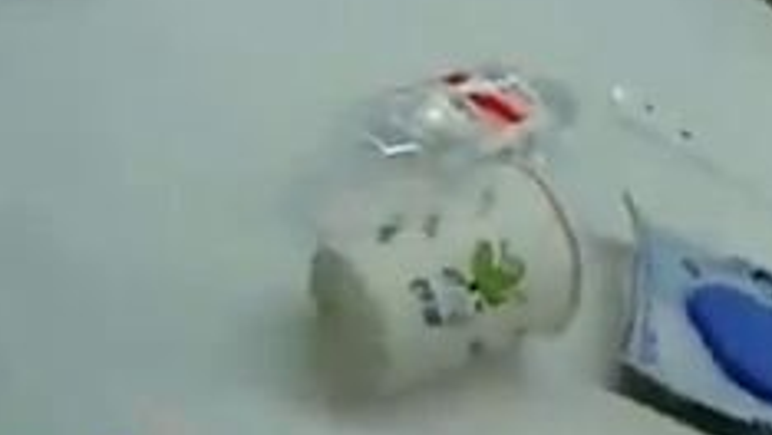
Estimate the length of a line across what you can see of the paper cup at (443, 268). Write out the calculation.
True size ≈ 5.6 cm
Endpoints: (420, 204), (476, 356)
Apparent size = √((476 − 420)² + (356 − 204)²) = 162 px
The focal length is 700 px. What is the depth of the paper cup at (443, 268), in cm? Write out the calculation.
Distance = focal length × true size / apparent size = 700 × 5.6 / 162 = 24.2 cm
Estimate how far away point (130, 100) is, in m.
0.30
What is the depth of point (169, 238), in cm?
25.5
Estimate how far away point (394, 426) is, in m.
0.24
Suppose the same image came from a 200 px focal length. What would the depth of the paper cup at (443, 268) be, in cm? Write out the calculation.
Distance = focal length × true size / apparent size = 200 × 5.6 / 162 = 6.9 cm
